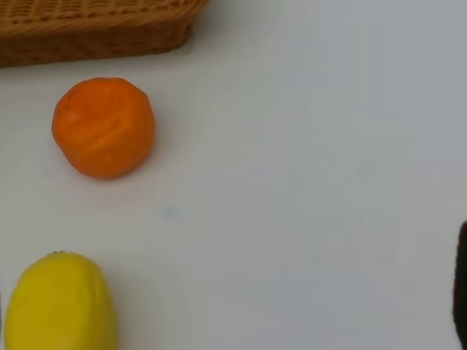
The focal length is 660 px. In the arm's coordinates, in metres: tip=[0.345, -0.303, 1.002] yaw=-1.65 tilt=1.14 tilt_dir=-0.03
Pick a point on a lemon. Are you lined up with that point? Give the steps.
Lemon: pixel (60, 305)
Where the gripper would land, going straight down: below the picture
Offset right in the picture: about -0.096 m
Offset up in the picture: about 0.096 m
Picture right, in the arm's axes = (cos(yaw), sin(yaw)) = (cos(-1.65), sin(-1.65)) = (-0.079, -0.997)
Picture up, in the arm's axes = (-sin(yaw), cos(yaw)) = (0.997, -0.079)
Move = offset right * picture right + offset up * picture up = -0.096 * (-0.079, -0.997) + 0.096 * (0.997, -0.079) = (0.103, 0.088) m
Goal = tip + move = (0.345, -0.303) + (0.103, 0.088) = (0.448, -0.215) m
Distance to move = sqrt(0.103^2 + 0.088^2) = 0.135 m
Lined up (within 0.02 m)? 0.135 >= 0.02, so no
